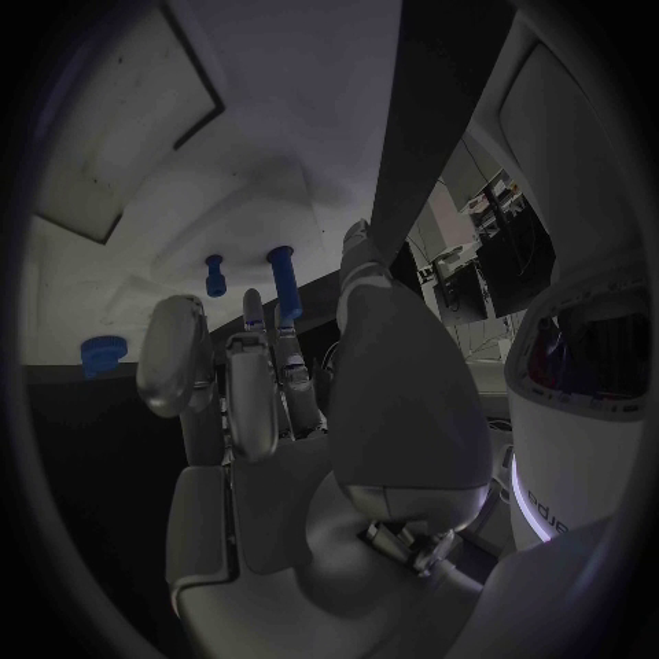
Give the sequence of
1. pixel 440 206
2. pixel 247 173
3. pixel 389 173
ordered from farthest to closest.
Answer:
1. pixel 440 206
2. pixel 389 173
3. pixel 247 173

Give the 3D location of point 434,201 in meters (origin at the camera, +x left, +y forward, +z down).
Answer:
(-0.815, 1.113, -0.767)

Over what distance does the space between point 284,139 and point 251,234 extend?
0.054 meters

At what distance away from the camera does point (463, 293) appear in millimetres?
1233

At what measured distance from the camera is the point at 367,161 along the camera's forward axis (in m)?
0.095

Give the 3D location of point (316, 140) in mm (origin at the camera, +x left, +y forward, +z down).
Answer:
(4, 73, -74)

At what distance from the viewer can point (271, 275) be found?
0.565 ft

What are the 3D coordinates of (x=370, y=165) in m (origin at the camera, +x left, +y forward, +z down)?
(-0.028, 0.098, -0.084)

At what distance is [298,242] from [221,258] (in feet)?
0.193

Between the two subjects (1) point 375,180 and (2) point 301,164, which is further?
(1) point 375,180

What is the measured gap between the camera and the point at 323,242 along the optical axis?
163 mm

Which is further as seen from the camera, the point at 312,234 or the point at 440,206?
the point at 440,206

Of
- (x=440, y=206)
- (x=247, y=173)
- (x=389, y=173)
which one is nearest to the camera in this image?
(x=247, y=173)

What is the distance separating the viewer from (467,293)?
118.9 cm

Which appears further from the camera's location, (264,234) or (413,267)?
(413,267)

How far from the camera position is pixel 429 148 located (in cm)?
9.5

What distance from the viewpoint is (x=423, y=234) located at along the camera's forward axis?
130.1cm

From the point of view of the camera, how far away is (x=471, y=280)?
3.691 feet

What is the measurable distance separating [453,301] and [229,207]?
1.719 m

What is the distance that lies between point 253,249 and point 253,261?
1.5 cm

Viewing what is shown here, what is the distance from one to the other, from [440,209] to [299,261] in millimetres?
1463

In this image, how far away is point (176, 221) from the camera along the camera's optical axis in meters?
0.073

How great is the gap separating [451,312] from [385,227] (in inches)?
62.96
